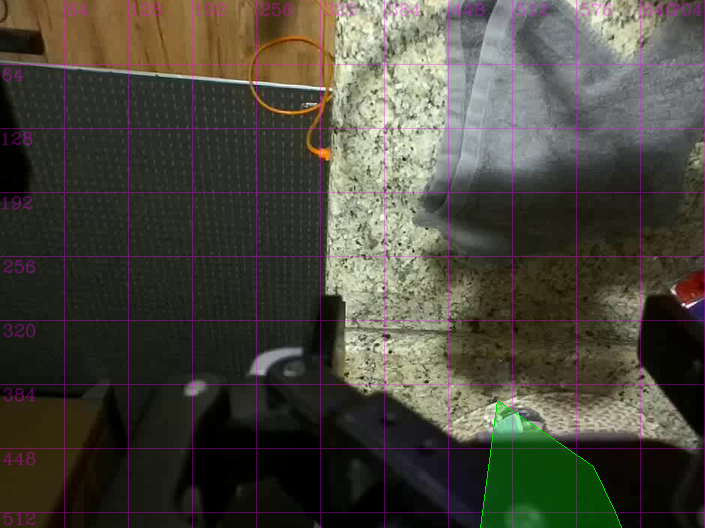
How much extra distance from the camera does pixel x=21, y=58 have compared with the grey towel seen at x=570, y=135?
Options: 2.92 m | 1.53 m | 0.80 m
0.80 m
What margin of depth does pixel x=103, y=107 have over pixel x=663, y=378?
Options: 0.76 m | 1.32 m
1.32 m
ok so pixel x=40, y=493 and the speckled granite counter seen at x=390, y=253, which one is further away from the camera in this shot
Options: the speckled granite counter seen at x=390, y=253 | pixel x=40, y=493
pixel x=40, y=493
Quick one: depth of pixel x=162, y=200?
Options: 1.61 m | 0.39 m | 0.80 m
1.61 m
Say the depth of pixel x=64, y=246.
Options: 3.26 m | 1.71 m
1.71 m
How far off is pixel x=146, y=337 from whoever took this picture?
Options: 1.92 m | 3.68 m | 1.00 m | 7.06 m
1.92 m
